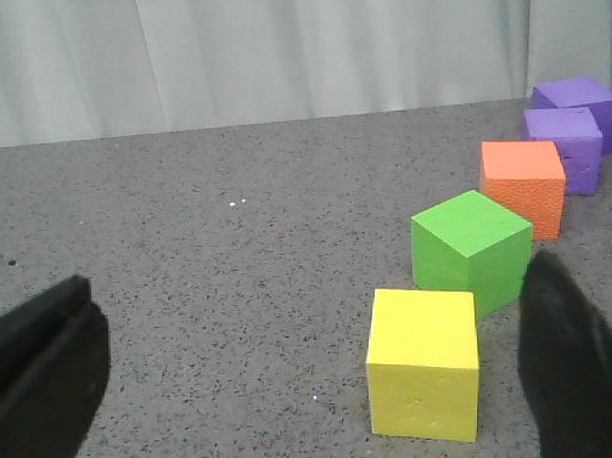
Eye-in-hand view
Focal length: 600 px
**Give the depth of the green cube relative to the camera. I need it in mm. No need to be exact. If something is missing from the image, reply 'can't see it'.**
394

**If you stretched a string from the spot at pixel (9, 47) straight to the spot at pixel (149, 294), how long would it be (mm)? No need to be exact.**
403

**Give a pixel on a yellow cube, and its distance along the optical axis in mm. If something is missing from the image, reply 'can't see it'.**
(424, 360), 324 mm

